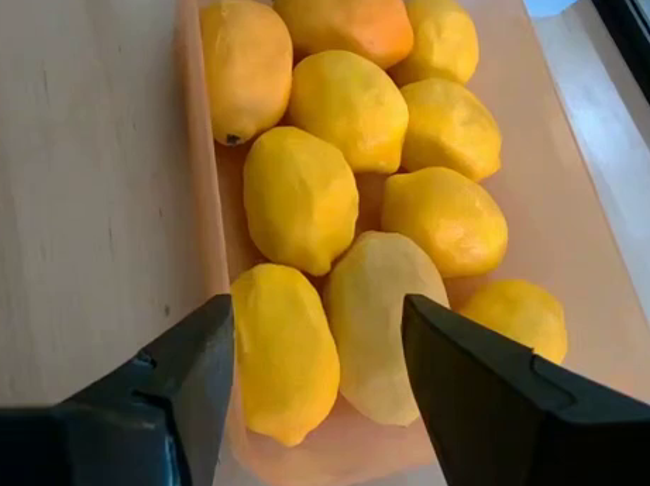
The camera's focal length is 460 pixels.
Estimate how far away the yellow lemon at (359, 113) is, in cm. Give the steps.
True size ≈ 6.4 cm
Opposite edges: (297, 65), (400, 146)
Size in pixels = √((400 - 297)² + (146 - 65)²) = 131 px
Distance = focal length · true size / size in pixels = 460 · 6.4 / 131 = 22.5 cm
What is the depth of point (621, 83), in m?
0.384
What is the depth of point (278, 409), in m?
0.168
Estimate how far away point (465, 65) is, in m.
0.256
